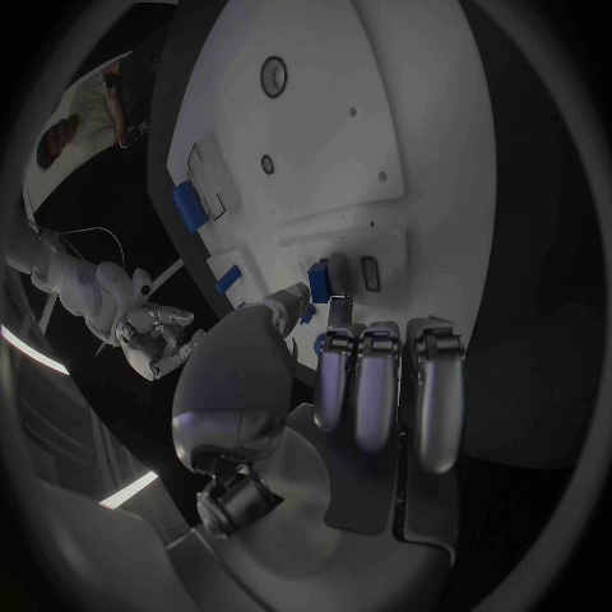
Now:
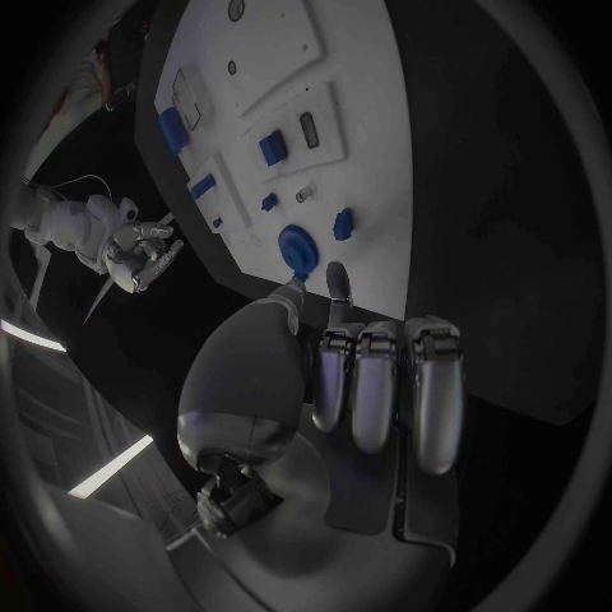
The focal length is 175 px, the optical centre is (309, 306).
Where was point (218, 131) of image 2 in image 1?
[246, 225]
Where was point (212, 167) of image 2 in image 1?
[238, 260]
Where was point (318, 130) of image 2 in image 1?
[381, 277]
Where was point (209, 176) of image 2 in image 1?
[235, 268]
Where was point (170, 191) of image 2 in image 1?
[186, 251]
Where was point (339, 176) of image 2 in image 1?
[395, 316]
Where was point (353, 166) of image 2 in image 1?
[413, 312]
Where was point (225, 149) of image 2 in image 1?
[253, 246]
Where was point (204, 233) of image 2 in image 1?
[223, 299]
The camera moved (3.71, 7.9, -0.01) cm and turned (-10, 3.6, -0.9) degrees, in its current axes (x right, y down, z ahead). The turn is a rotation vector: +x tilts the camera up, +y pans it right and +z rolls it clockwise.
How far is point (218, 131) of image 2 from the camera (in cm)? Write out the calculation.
Same point in image 1: (246, 225)
Lens distortion: too large to triangulate
Estimated depth ≈ 17.2 cm
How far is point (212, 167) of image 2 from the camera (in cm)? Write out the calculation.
Same point in image 1: (238, 260)
Lens distortion: too large to triangulate
Estimated depth ≈ 20.9 cm
